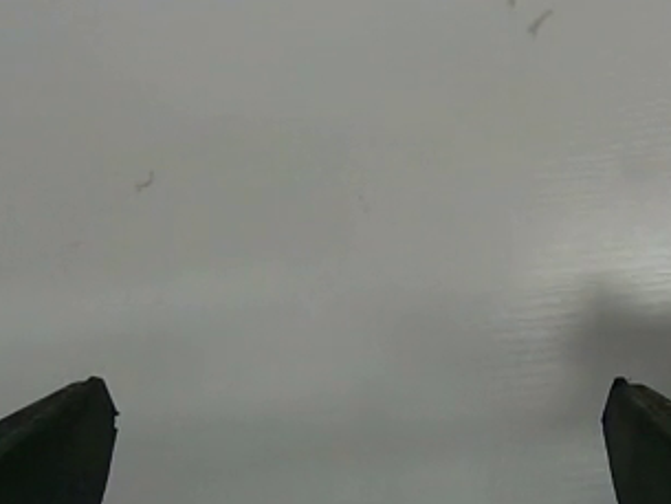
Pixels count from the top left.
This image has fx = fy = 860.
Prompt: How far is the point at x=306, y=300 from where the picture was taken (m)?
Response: It's roughly 0.344 m from the lens.

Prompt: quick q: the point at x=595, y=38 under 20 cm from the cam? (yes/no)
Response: no

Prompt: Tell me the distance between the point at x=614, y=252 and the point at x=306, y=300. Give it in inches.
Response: 4.9 in or so.

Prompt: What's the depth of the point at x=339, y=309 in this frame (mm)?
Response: Somewhere near 342 mm.

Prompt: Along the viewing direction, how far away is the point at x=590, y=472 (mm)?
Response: 327 mm or so.

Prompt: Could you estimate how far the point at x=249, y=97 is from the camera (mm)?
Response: Roughly 355 mm.

